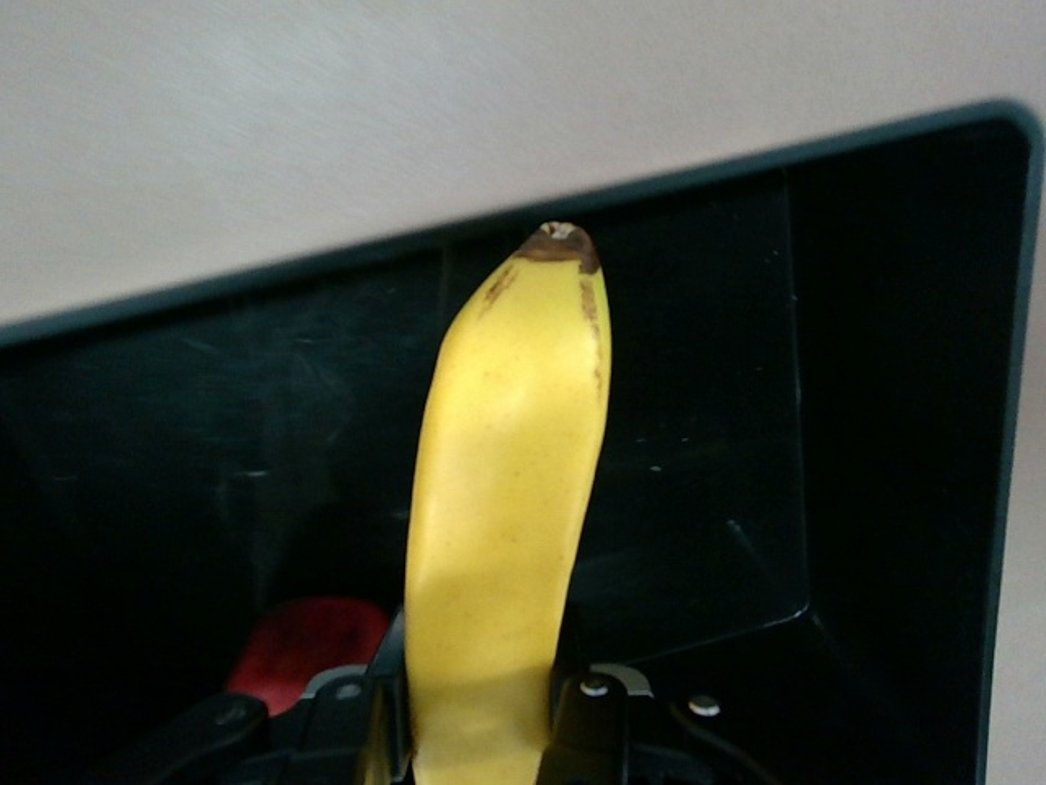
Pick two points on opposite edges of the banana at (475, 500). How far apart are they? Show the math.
Actual span ≈ 3.2 cm
Edge pixels: (412, 489), (582, 520)
Span in pixels = sqrt((582 - 412)^2 + (520 - 489)^2) = 173 px
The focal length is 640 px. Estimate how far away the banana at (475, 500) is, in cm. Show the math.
Distance from the camera = focal length * actual span / span in pixels = 640 * 3.2 / 173 = 11.8 cm
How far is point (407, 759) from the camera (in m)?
0.135
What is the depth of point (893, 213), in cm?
20.2
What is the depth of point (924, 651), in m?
0.240
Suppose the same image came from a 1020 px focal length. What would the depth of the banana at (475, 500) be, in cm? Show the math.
Distance from the camera = focal length * actual span / span in pixels = 1020 * 3.2 / 173 = 18.9 cm
